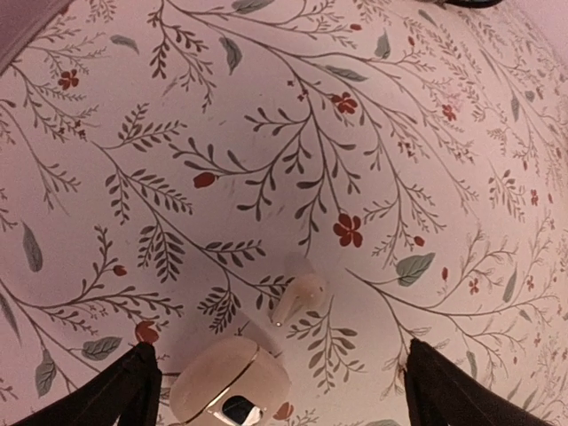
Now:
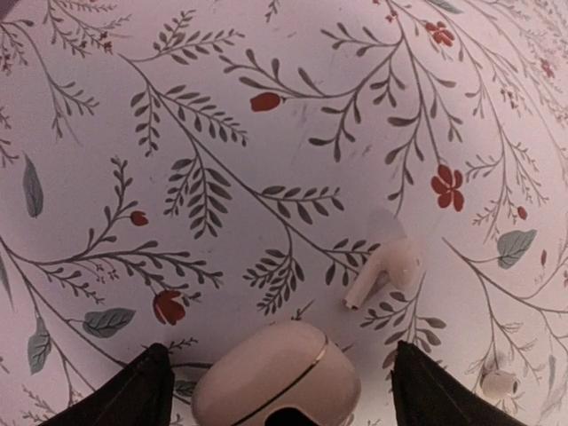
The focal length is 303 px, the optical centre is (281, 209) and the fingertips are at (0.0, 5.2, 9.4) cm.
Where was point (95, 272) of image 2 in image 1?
[89, 312]
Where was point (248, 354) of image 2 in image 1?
[205, 361]
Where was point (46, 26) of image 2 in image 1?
[27, 109]
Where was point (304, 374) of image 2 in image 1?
[244, 370]
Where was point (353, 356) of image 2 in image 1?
[284, 359]
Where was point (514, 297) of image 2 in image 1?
[418, 307]
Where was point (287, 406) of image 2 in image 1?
[236, 394]
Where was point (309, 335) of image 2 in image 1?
[245, 345]
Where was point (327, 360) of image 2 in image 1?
[259, 361]
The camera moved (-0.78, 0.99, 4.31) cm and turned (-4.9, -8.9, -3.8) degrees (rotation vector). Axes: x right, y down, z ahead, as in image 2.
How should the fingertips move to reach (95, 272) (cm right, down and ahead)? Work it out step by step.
Match in image 1: (89, 312)
Lens distortion: too large to triangulate
Estimated depth ≈ 9.4 cm
Right of the camera ≈ -6.7 cm
Down from the camera ≈ 2.3 cm
From the fingertips = (right, down, depth) − fingertips = (-6.7, 2.3, 9.4) − (0.0, 5.2, 9.4) = (-6.7, -2.9, 0.0) cm
Between the fingers? no
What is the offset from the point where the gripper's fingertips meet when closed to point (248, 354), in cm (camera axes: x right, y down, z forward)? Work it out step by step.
Match in image 1: (205, 361)
Lens distortion: too large to triangulate
Estimated depth ≈ 8.6 cm
Right of the camera ≈ -1.0 cm
Down from the camera ≈ 4.5 cm
From the fingertips = (right, down, depth) − fingertips = (-1.0, 4.5, 8.6) − (0.0, 5.2, 9.4) = (-1.0, -0.7, -0.8) cm
Between the fingers? yes
